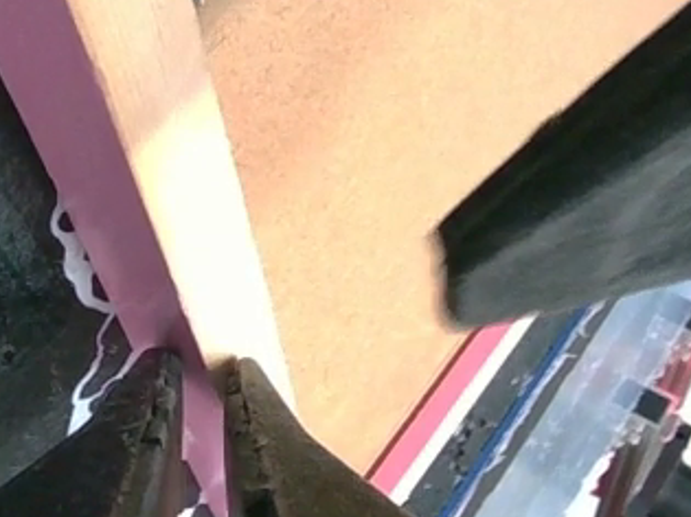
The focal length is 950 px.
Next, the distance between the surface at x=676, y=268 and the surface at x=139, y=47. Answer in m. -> 0.054
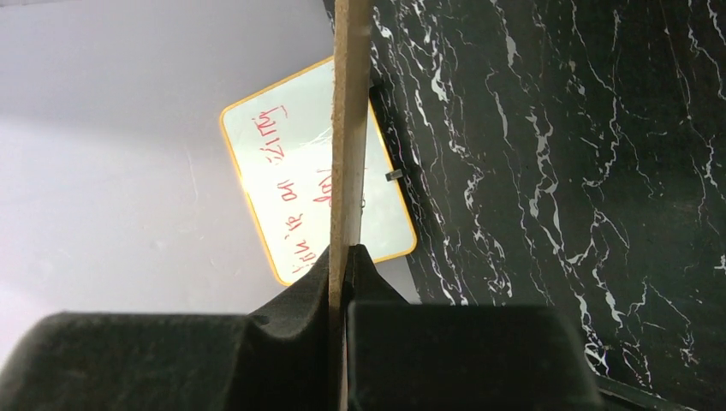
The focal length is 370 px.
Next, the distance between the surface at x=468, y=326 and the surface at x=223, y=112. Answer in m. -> 0.708
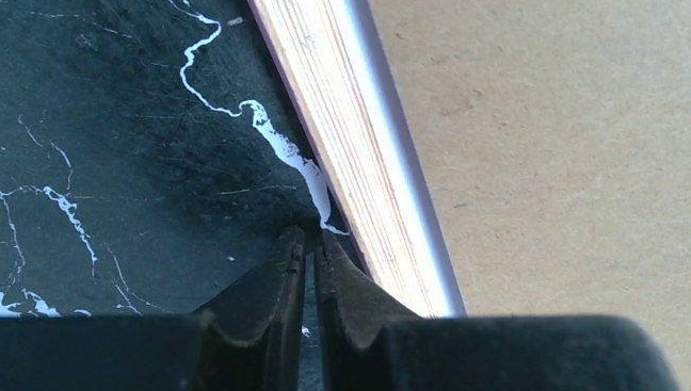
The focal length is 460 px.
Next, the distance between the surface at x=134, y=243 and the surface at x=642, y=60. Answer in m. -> 0.165
